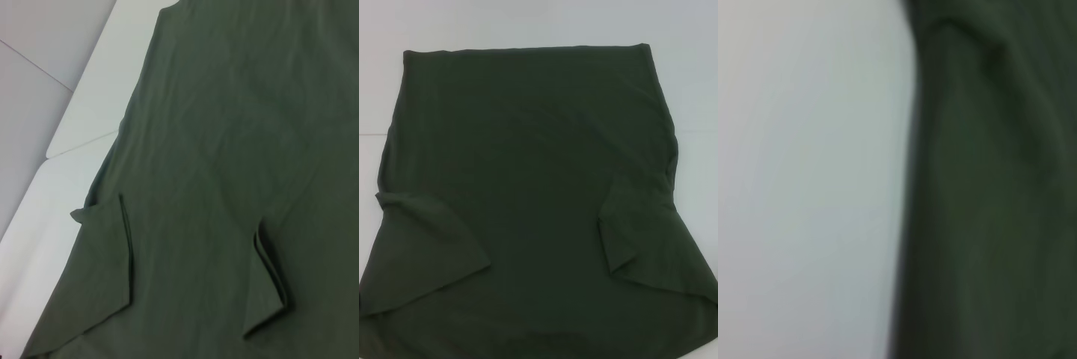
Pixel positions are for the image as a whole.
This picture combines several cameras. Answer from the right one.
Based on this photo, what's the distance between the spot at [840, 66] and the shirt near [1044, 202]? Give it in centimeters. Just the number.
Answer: 14.0
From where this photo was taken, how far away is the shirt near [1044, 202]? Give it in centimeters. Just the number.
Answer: 31.8
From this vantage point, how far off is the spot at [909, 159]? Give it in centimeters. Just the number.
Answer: 25.6
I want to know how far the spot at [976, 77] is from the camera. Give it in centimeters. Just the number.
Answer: 30.3
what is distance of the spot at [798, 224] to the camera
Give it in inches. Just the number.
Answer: 8.2
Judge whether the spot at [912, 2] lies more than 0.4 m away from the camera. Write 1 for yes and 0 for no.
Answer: 0
